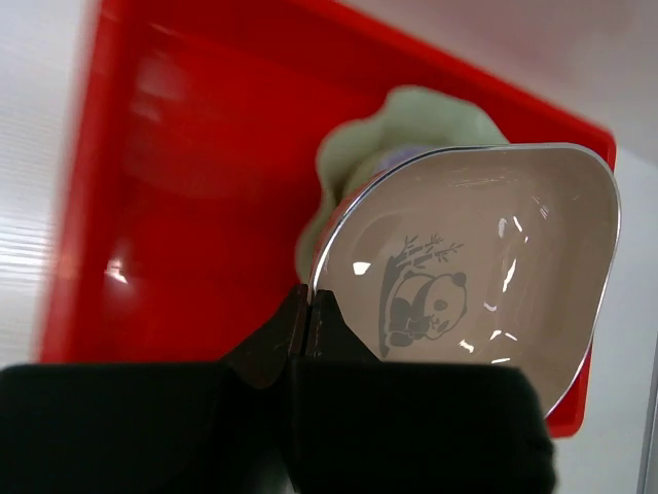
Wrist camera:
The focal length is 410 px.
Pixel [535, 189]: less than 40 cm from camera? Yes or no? yes
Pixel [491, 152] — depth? 16.1 cm
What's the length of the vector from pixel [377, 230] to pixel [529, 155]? 6.9 cm
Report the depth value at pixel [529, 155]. 16.4 cm
